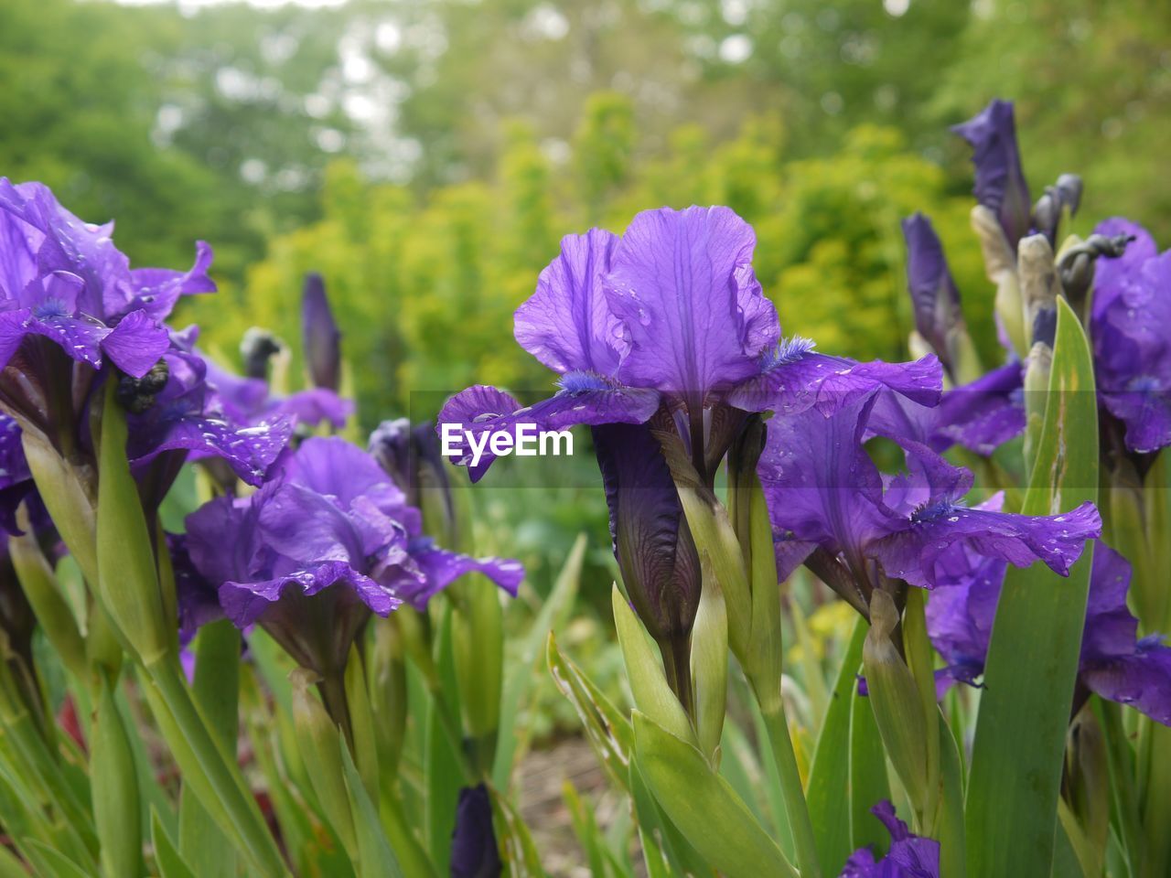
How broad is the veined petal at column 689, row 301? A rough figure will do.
0.03 m.

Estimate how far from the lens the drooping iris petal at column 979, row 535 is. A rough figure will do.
0.22 m.

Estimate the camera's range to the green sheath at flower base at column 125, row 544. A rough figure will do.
0.24 m.

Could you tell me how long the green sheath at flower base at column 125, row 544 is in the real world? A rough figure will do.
0.05 m.

